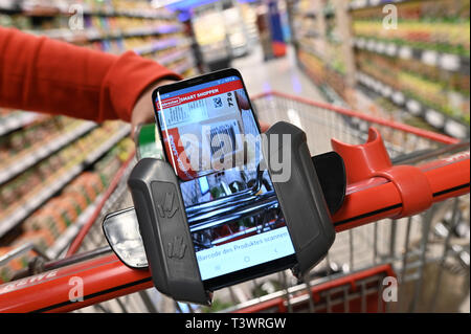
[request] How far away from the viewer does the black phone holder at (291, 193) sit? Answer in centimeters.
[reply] 33.8cm.
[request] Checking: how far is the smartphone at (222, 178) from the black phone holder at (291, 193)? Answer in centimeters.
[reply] 5.0cm.
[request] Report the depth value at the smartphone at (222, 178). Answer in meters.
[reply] 0.341m.
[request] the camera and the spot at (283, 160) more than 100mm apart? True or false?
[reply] True.
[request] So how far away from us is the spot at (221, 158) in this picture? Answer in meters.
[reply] 0.335m.
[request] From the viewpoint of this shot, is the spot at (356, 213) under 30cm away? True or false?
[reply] False.
